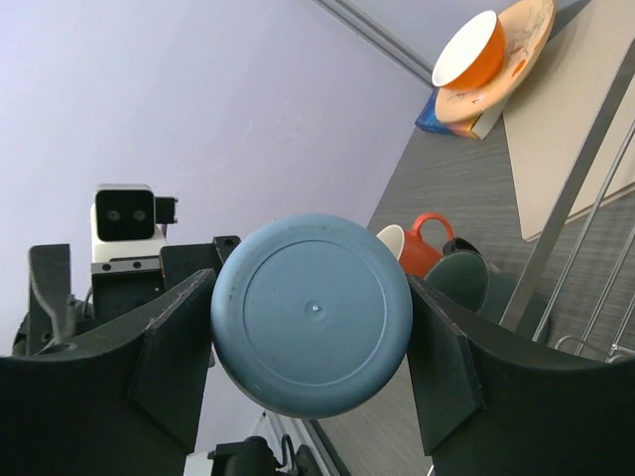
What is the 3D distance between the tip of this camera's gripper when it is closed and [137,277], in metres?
0.189

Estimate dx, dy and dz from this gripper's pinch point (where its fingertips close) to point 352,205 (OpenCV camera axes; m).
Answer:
(0.072, -0.083, 0.653)

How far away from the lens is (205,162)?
71.7cm

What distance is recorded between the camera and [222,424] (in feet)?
2.504

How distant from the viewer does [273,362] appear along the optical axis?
3.80 inches

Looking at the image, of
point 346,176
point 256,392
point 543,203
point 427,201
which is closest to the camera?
point 256,392

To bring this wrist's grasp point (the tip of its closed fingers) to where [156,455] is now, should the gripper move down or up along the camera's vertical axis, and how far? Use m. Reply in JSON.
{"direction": "down", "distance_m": 0.034}

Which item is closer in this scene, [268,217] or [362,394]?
[362,394]

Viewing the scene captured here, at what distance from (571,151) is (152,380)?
455mm

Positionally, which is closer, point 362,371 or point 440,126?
point 362,371

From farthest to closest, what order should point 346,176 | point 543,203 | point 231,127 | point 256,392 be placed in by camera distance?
point 346,176
point 231,127
point 543,203
point 256,392

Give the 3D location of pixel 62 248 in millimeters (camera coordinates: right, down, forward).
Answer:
(-169, 7, 252)

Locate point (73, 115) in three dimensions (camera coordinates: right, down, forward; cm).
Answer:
(-41.5, -20.7, 65.1)

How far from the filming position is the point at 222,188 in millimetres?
728

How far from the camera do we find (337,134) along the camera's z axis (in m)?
0.787

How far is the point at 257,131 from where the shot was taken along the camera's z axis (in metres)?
0.741

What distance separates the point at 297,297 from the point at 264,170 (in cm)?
67.2

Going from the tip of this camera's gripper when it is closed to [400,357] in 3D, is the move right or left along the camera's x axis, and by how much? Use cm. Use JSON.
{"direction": "right", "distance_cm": 2.4}

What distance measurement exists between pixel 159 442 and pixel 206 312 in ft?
0.141

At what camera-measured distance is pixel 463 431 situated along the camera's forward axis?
0.088m

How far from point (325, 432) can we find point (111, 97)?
653mm

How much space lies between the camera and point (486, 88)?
0.552 metres

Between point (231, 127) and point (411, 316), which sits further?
point (231, 127)

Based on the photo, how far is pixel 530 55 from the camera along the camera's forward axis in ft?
1.630

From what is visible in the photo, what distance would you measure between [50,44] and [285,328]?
772 mm

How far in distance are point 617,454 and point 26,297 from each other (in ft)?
2.616

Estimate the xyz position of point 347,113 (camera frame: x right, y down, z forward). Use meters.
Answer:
(0.059, -0.253, 0.791)
